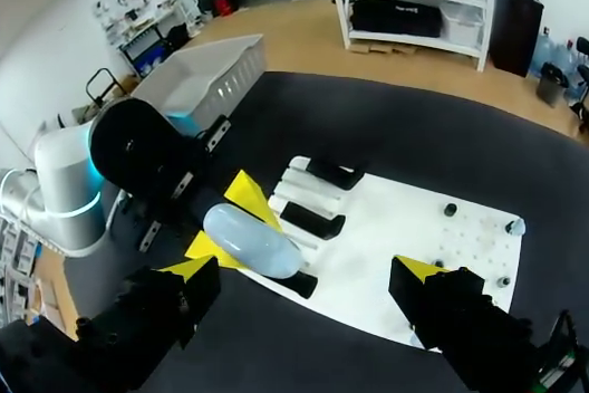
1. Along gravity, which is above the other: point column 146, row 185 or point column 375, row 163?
It's point column 146, row 185.
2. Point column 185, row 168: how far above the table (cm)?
It's 12.6 centimeters up.
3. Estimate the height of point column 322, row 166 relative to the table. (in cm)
Its height is 2.9 centimeters.
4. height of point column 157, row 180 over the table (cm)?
Its height is 13.3 centimeters.
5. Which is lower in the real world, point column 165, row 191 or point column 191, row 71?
It's point column 191, row 71.
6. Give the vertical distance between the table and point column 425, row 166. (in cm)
It's 0.0 centimeters up.
